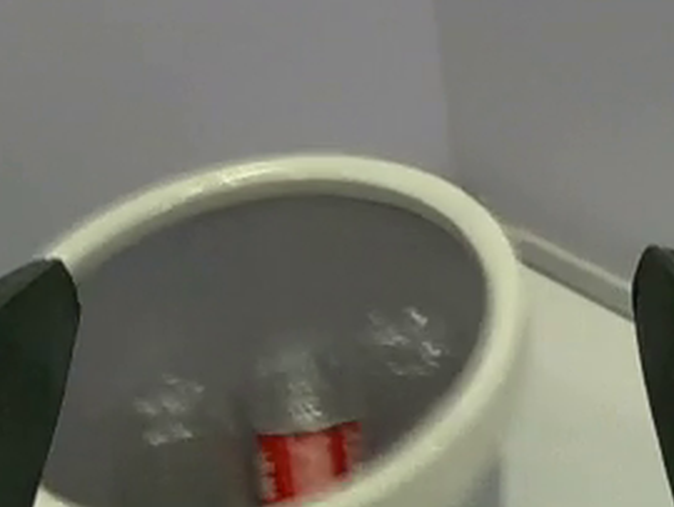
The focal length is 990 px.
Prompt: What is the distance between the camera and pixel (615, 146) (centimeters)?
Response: Close to 76.1 cm.

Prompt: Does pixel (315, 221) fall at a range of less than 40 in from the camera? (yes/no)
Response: yes

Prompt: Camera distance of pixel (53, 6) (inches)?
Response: The camera is 24.9 in from pixel (53, 6).

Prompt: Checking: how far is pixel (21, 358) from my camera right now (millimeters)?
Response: It's 132 mm away.

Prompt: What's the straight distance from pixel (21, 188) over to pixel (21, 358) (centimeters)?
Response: Roughly 56.7 cm.

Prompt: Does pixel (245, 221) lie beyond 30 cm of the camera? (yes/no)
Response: yes

